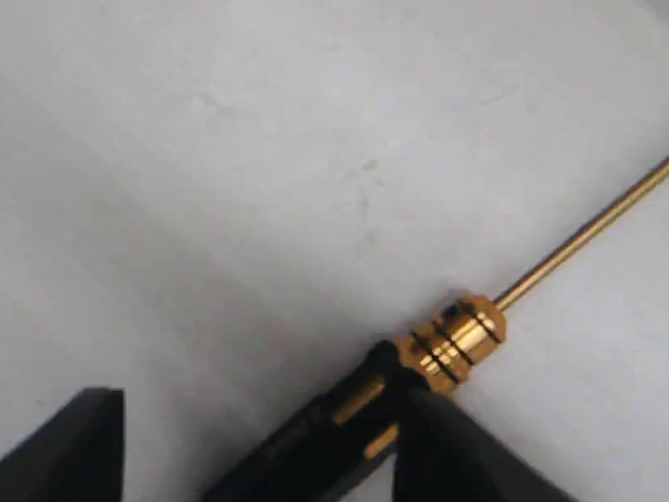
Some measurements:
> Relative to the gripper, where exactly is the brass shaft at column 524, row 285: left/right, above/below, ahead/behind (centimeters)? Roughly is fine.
right by 5 centimeters, then up by 1 centimeter, then forward by 4 centimeters
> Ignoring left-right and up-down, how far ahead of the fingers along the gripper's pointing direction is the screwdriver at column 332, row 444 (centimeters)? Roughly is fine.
about 2 centimeters
